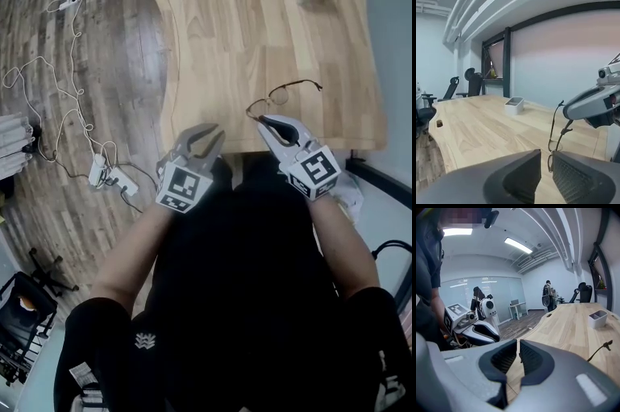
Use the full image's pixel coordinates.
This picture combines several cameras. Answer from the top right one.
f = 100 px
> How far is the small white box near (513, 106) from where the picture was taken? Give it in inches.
About 24.4 in
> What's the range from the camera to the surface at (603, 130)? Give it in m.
About 0.357 m
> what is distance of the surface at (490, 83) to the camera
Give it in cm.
About 220.3 cm
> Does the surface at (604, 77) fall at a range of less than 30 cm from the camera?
Yes
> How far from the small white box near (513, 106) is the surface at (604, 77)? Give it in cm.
About 51.6 cm
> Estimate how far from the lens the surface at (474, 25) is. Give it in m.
About 1.707 m
